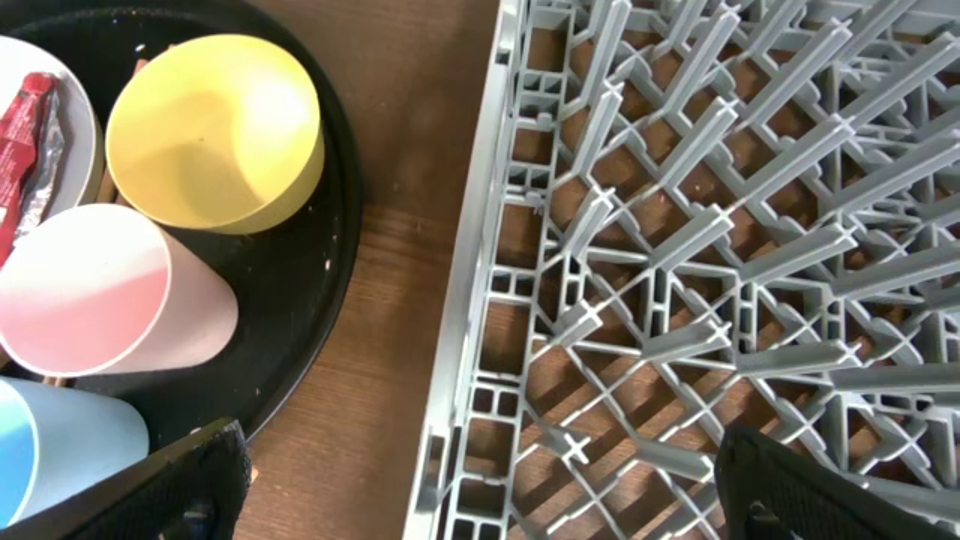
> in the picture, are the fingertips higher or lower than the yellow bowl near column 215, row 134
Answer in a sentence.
The fingertips are lower in the picture.
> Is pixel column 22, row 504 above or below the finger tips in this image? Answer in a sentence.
Pixel column 22, row 504 appears below the finger tips in the image.
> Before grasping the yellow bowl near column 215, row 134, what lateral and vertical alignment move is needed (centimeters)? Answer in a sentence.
In the plane perpendicular to the gripper's axis, the tool must move to align with the yellow bowl by 17.4 cm left and 2.0 cm up.
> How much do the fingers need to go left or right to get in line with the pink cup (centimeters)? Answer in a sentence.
To line the gripper up with the pink cup, it needs to move 19.3 cm left.
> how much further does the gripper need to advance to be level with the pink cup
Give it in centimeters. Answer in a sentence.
The approach-axis offset between the TCP and the pink cup is 15.4 cm.
